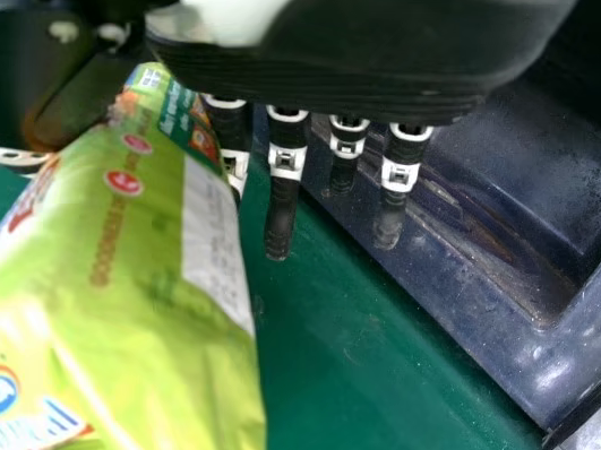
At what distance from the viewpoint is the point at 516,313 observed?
17.5 cm

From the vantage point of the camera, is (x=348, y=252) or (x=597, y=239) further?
(x=597, y=239)

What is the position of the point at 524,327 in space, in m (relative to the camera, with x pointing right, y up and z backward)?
(0.103, -0.049, -0.172)

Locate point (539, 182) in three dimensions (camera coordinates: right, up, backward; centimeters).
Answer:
(25.6, 4.2, -39.8)

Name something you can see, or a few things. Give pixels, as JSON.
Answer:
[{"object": "biscuit packet", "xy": [104, 322]}]

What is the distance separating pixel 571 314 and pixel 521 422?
5.7cm

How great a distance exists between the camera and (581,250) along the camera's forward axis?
359 millimetres

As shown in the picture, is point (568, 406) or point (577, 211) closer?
point (568, 406)

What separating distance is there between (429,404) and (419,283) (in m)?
0.067

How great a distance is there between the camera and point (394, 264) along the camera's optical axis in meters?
0.218

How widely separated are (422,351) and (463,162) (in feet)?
1.075

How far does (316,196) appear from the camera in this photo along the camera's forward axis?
0.817ft

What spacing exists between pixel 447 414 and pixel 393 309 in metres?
0.066

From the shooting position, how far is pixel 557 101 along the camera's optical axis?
1.251 ft

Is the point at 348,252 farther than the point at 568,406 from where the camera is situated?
Yes

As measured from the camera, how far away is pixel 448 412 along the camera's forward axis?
16.0 cm

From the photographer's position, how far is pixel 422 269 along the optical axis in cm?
20.8

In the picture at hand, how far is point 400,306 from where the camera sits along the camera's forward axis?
0.709 feet
